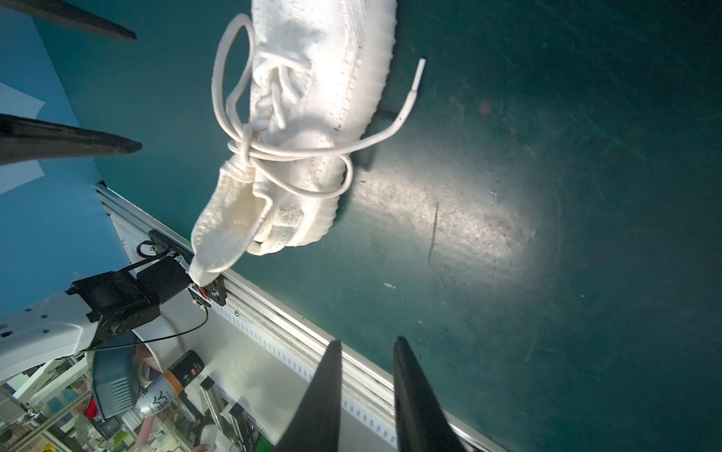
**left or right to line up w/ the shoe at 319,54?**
left

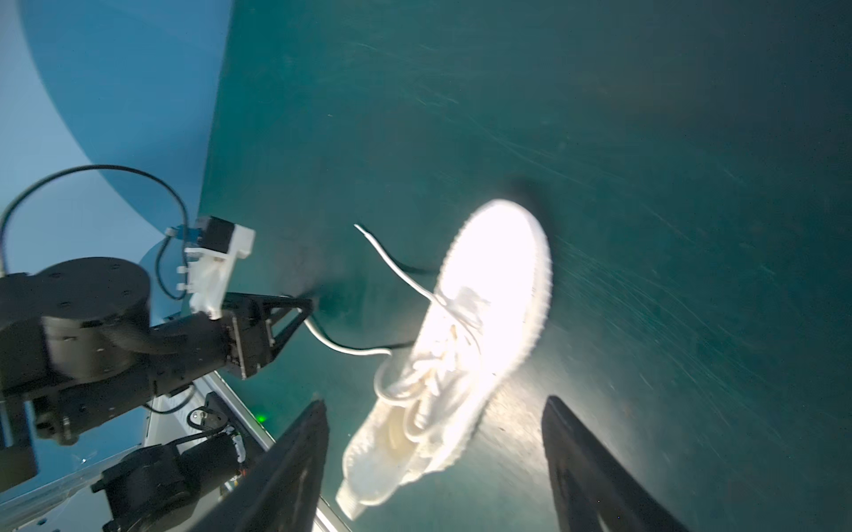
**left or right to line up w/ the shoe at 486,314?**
right

